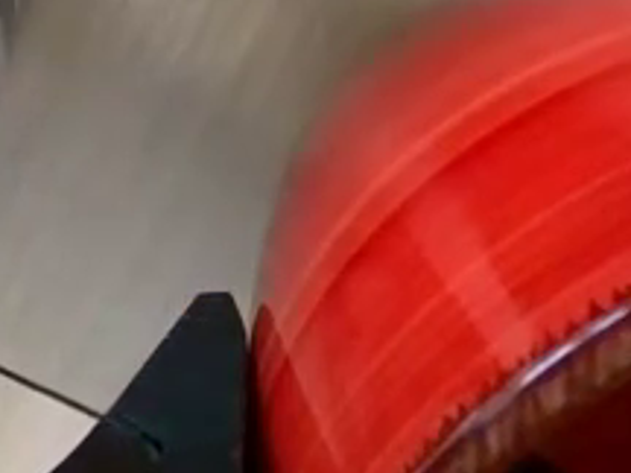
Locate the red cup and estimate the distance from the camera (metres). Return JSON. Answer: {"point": [620, 200], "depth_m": 0.073}
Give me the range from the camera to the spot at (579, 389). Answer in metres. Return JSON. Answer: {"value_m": 0.064}
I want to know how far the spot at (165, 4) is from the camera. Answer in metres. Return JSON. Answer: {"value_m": 0.166}
